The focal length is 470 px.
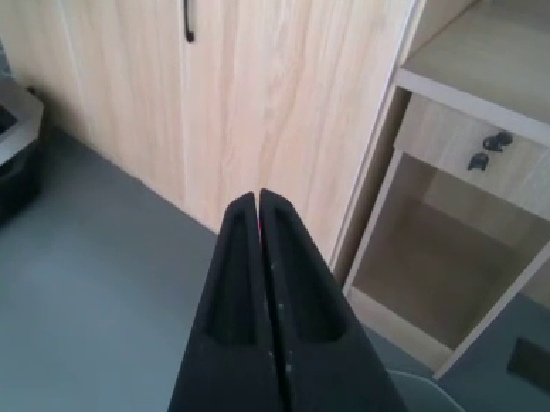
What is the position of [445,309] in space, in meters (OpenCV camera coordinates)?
(0.364, 0.225, 1.077)

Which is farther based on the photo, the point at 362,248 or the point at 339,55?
the point at 362,248

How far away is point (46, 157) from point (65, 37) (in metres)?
0.418

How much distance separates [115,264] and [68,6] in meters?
0.616

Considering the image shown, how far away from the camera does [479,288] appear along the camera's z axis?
3.655ft

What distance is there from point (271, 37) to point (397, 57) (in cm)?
20.9

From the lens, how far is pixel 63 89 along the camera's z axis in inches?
49.36

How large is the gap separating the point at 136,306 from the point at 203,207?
0.294 m

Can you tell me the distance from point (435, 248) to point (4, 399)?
1.025 meters

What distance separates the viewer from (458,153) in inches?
29.20

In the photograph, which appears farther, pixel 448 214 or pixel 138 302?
pixel 448 214

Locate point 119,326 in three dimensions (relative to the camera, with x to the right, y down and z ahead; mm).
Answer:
(-359, 278, 1049)

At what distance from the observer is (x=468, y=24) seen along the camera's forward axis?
809 millimetres

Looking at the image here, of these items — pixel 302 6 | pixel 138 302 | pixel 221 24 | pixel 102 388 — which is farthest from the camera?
pixel 138 302

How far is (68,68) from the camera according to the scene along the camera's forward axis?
117.7 centimetres

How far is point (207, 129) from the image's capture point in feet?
3.291

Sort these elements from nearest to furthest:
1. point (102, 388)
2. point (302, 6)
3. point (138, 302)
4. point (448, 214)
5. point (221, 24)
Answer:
point (302, 6) < point (221, 24) < point (102, 388) < point (138, 302) < point (448, 214)

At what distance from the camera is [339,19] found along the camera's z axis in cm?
70.8

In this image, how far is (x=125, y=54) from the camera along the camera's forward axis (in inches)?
39.98

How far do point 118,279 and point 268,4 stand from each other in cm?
72.7

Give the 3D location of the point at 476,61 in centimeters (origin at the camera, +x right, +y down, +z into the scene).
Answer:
(28.6, -20.8, 73.6)

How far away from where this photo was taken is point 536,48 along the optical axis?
77.7 cm

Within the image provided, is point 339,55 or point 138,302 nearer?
point 339,55
